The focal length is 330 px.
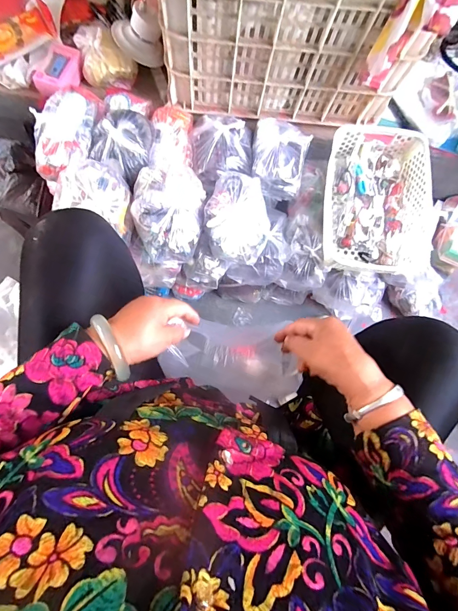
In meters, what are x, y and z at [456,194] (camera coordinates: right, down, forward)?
(0.639, -0.313, 0.941)

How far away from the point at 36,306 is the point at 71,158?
0.364 metres

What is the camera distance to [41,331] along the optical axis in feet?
1.364

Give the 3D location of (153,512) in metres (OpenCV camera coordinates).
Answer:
(-0.044, 0.119, 0.197)

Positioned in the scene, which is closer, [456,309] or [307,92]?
[307,92]

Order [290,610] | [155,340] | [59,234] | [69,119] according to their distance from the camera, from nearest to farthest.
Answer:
[290,610]
[155,340]
[59,234]
[69,119]

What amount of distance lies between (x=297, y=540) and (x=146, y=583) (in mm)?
88

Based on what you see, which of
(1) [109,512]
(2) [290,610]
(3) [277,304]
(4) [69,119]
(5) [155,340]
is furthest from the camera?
(3) [277,304]

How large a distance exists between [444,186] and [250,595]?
1.084m

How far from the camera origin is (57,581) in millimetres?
155

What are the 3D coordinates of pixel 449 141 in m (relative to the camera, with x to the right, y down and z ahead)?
(0.529, -0.395, 0.798)

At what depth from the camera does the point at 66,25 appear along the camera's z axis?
0.752m

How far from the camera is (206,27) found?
548mm

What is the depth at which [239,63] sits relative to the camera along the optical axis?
619 millimetres

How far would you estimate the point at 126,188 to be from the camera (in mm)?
623

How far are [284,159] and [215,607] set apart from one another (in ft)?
2.339

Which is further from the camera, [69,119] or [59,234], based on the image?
[69,119]

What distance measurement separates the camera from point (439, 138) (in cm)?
77.4

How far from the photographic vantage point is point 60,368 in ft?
1.036

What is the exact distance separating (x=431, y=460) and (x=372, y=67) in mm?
627

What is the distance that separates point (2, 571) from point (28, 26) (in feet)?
3.320

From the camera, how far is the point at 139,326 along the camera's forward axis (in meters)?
0.355

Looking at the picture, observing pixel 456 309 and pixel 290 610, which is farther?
pixel 456 309
